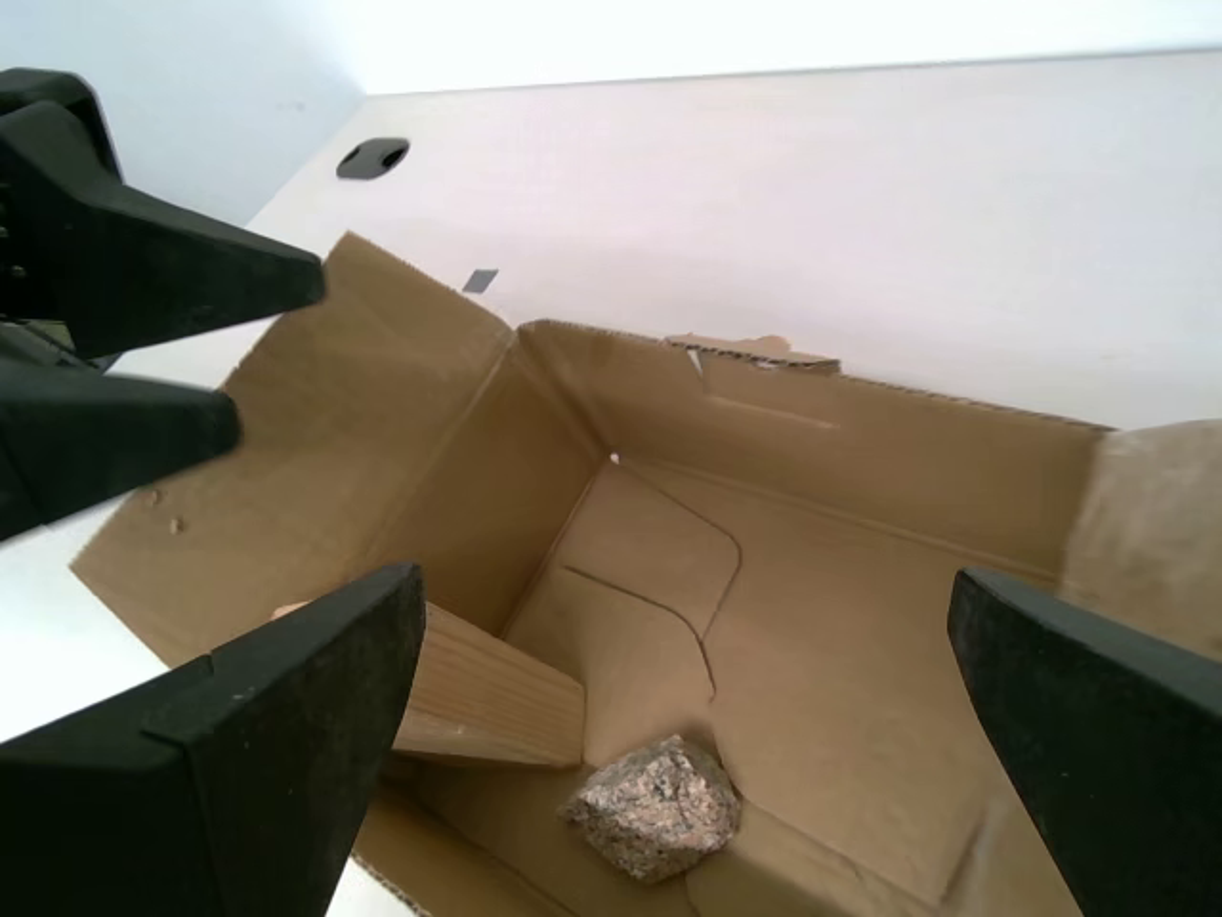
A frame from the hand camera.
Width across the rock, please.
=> roughly 5.8 cm
